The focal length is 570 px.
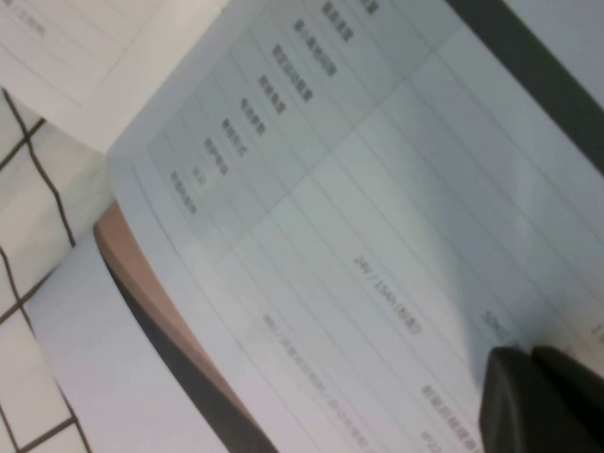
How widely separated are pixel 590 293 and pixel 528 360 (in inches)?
0.82

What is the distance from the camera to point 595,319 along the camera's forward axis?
0.116 meters

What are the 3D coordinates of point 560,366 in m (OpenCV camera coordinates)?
(0.047, 0.023, 0.105)

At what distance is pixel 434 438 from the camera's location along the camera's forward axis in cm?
13.6

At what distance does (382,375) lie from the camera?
14.1cm

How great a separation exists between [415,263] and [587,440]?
5.7 centimetres

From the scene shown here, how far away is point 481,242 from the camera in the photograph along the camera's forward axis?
0.125 m

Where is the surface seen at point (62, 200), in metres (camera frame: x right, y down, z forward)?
(-0.087, -0.014, 0.211)

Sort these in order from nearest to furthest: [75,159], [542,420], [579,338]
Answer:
[542,420] < [579,338] < [75,159]

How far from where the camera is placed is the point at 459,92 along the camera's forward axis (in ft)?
0.413

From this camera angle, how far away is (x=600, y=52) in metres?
0.114

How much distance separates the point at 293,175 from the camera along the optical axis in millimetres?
146

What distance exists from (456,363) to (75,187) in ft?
0.481

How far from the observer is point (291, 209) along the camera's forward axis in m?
0.147

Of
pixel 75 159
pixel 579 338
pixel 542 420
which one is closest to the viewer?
pixel 542 420

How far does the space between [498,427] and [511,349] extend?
0.017 meters

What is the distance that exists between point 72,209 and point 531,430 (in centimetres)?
17.5

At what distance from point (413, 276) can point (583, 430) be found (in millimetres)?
54

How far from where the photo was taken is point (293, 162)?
14.5 cm

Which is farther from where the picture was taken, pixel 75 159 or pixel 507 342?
pixel 75 159

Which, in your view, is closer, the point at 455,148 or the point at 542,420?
the point at 542,420

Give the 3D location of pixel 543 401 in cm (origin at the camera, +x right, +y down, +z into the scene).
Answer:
(3.9, 2.6, 9.3)
